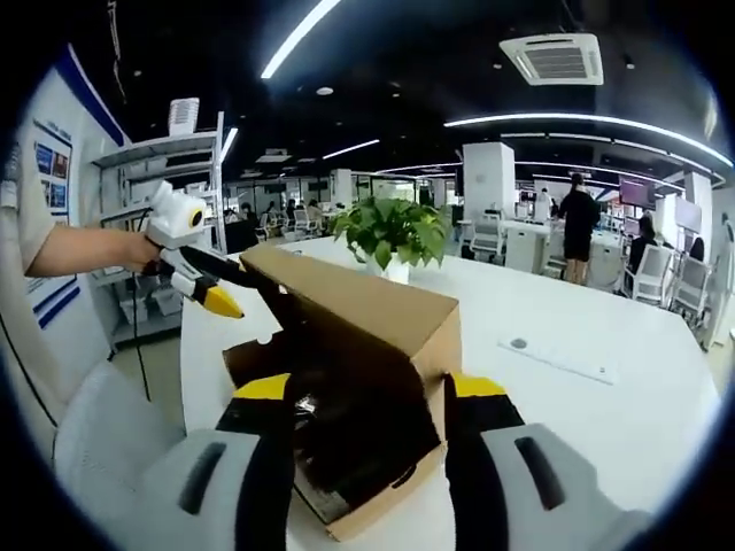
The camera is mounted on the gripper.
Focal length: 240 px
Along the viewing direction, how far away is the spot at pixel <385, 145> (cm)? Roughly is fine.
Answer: 530 centimetres
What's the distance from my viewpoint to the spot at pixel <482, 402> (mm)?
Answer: 74 millimetres
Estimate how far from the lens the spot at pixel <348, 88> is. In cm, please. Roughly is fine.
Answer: 262 centimetres
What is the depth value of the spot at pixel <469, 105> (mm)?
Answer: 2900 millimetres
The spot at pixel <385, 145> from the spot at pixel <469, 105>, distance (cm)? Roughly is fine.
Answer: 271 centimetres
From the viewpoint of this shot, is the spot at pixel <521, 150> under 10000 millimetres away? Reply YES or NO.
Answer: YES
